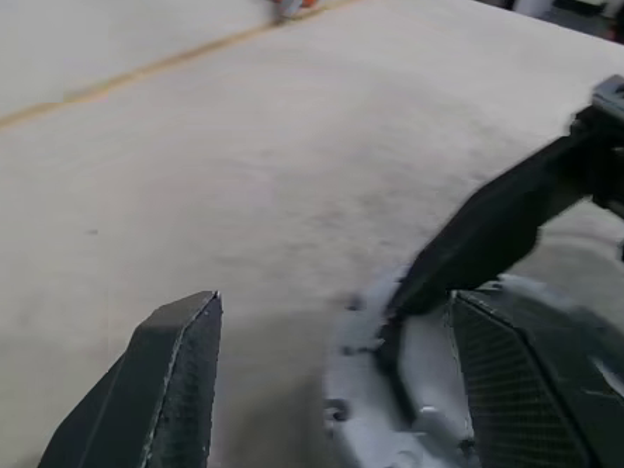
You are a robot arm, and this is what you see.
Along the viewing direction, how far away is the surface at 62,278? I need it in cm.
About 19.4 centimetres.

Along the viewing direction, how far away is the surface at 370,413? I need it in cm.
About 12.4 centimetres.

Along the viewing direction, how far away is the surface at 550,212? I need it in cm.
About 15.9 centimetres.

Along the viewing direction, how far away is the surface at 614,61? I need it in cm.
About 51.7 centimetres.

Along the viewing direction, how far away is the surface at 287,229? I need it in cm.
About 23.6 centimetres.

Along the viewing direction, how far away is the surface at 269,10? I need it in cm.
About 48.1 centimetres.

